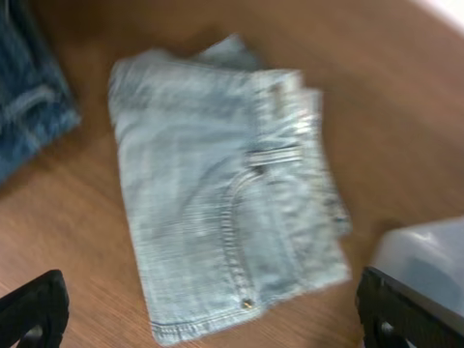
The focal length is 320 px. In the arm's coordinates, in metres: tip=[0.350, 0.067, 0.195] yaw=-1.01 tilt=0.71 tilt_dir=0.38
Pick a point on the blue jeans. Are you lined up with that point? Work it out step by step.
Blue jeans: pixel (238, 220)
Where the gripper would land if lowered straight down: (183, 264)
Error right in the image ≈ 0.045 m
Error up in the image ≈ 0.036 m
Image right, in the arm's axes = (cos(yaw), sin(yaw)) = (cos(-1.01), sin(-1.01)) = (0.532, -0.847)
Image up, in the arm's axes = (-sin(yaw), cos(yaw)) = (0.847, 0.532)
Move = error right × image right + error up × image up = 0.045 × (0.532, -0.847) + 0.036 × (0.847, 0.532) = (0.054, -0.019) m
Target = tip + move = (0.350, 0.067) + (0.054, -0.019) = (0.404, 0.048) m
Length of the move = √(0.054² + (-0.019)²) = 0.057 m
Lined up (within 0.02 m)? 0.057 ≥ 0.02, so no
